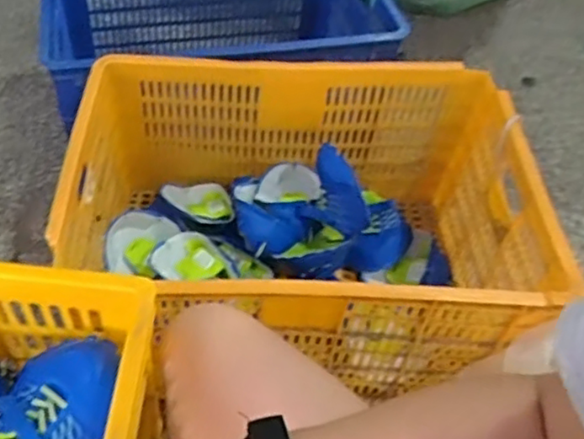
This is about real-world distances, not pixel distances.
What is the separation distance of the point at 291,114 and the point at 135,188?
0.32 meters

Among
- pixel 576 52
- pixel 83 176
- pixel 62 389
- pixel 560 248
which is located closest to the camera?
pixel 62 389

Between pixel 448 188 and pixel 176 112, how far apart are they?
1.570ft

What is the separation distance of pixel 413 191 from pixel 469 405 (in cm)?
84.5

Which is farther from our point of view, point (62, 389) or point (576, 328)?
point (62, 389)

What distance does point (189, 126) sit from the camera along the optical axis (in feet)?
3.37

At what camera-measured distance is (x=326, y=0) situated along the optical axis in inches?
54.17

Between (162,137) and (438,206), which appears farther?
(438,206)

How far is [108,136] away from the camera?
3.417 ft

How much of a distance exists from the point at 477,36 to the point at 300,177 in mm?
824

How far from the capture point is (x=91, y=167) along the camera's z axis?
0.88 metres

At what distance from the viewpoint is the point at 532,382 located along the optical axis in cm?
40.8

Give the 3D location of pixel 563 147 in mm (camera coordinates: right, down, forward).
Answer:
(551, -150, 1370)

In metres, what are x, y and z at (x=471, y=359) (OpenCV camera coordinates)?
(0.224, 0.176, 0.841)

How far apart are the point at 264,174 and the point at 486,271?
14.89 inches

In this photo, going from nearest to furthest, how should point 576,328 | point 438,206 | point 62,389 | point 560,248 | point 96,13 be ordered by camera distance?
1. point 576,328
2. point 62,389
3. point 560,248
4. point 438,206
5. point 96,13

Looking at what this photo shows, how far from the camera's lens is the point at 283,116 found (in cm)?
102.3

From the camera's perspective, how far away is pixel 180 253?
1.00 metres

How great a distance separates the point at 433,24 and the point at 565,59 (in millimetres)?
316

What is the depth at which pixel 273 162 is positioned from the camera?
110.1cm

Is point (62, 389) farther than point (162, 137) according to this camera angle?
No

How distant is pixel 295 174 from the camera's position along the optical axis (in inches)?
42.81

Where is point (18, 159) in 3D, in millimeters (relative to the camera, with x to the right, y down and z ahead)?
(-544, -119, 1203)
